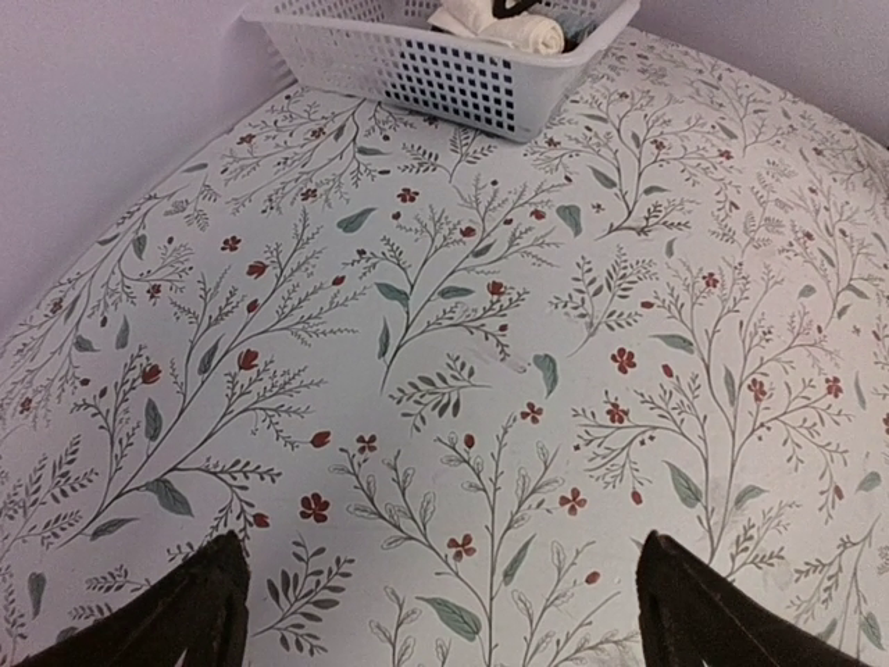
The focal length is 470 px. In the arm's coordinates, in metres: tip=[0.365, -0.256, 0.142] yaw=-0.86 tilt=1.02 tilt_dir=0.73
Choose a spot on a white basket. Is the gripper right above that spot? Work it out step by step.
White basket: pixel (371, 49)
Going straight down, the gripper lands at: (451, 586)
Gap right in the picture: about -0.060 m
Gap up in the picture: about 0.379 m
Picture right, in the arm's axes = (cos(yaw), sin(yaw)) = (cos(-0.86), sin(-0.86)) = (0.652, -0.758)
Picture up, in the arm's axes = (-sin(yaw), cos(yaw)) = (0.758, 0.652)
Move = gap right * picture right + gap up * picture up = -0.060 * (0.652, -0.758) + 0.379 * (0.758, 0.652) = (0.248, 0.293) m
Target = tip + move = (0.365, -0.256) + (0.248, 0.293) = (0.613, 0.037) m
Distance to move = sqrt(0.248^2 + 0.293^2) = 0.384 m
Lined up (within 0.02 m)? 0.384 >= 0.02, so no
